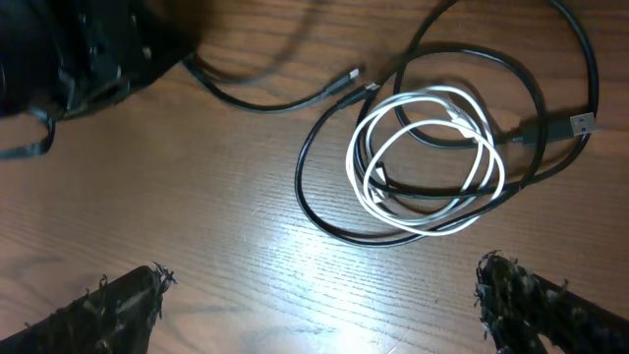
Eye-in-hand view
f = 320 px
Query: Does the spot at pixel (516, 60) or the spot at pixel (164, 147) sit farther from the camera?
Result: It's the spot at pixel (164, 147).
Query: Which has the lower depth value, the spot at pixel (127, 285) or the spot at pixel (337, 49)?
Result: Closer: the spot at pixel (127, 285)
Query: depth of the spot at pixel (307, 22)
Result: 9.3 inches or so.
Query: Need depth of the spot at pixel (599, 240) from the camera.
Result: The depth is 8.5 inches.
Query: Let me know the depth of the spot at pixel (498, 65).
Result: 8.3 inches from the camera.
